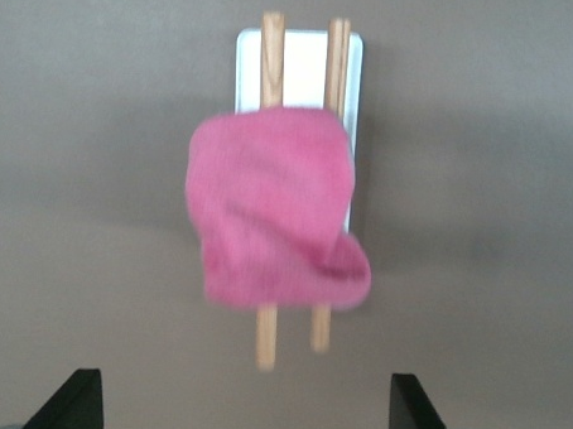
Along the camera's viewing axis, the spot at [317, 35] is 16.1 in out.
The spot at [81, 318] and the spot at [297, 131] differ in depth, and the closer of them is the spot at [297, 131].
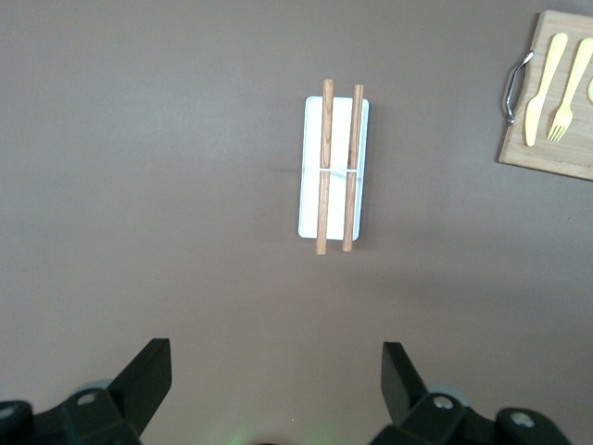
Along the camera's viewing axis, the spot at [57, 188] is 25.7 in out.
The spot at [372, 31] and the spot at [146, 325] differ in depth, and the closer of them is the spot at [372, 31].
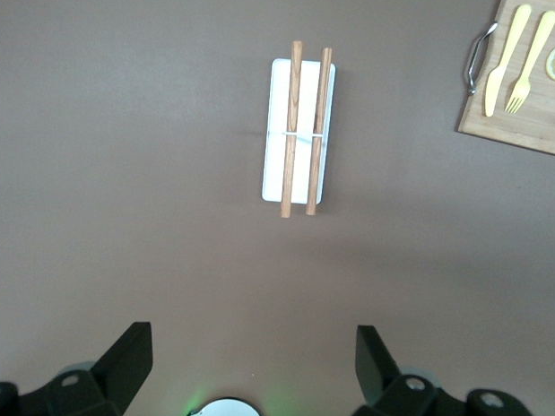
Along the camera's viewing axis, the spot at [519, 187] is 24.8 in out.
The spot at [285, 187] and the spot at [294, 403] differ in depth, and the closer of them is the spot at [285, 187].
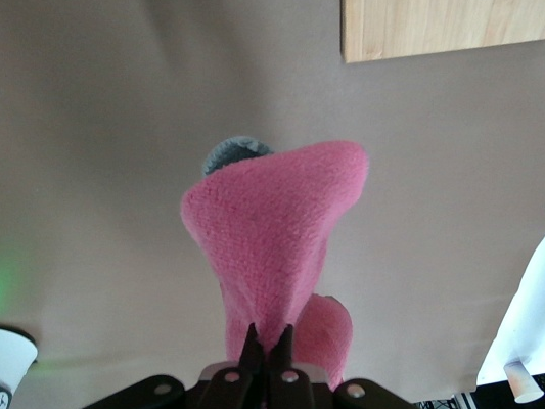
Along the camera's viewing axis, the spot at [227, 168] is 6.5 in out.
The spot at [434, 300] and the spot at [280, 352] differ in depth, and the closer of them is the spot at [280, 352].
